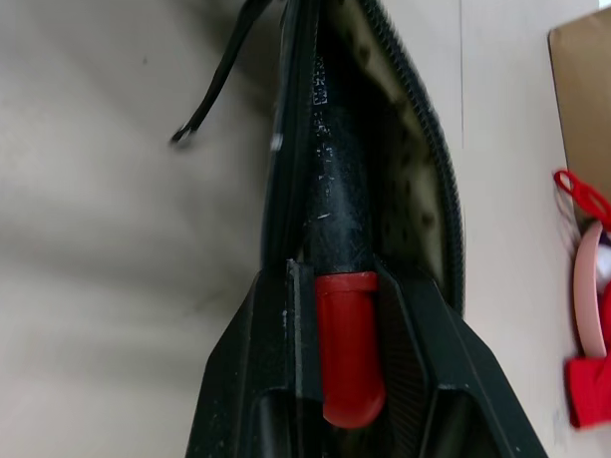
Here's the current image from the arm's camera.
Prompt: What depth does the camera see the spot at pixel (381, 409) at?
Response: 3.2 in.

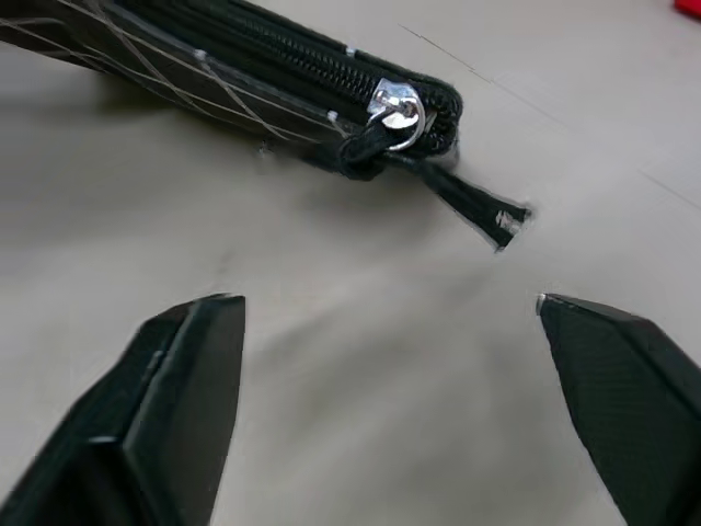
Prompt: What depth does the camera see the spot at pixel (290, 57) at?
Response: 5.9 in.

